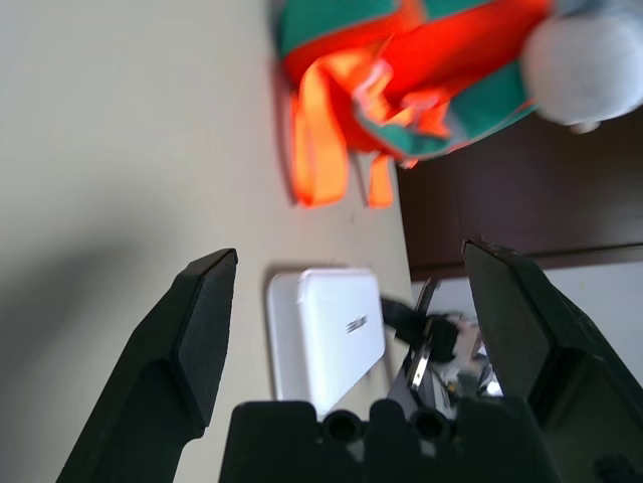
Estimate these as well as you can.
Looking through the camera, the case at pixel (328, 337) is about 26 centimeters away.
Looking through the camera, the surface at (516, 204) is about 173 centimeters away.
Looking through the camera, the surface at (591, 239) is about 163 centimeters away.
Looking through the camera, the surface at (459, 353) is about 44 centimeters away.
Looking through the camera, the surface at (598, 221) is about 162 centimeters away.
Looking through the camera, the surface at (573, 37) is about 26 centimeters away.
